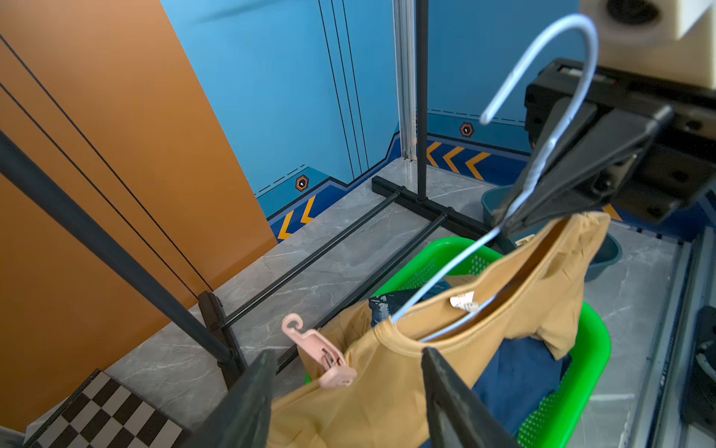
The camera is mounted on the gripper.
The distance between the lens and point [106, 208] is 45.7 cm.
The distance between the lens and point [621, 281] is 46.0 cm.
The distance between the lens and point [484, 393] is 29.3 cm.
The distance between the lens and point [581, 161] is 14.0 cm.
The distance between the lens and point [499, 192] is 61.7 cm.
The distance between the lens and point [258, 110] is 58.0 cm.
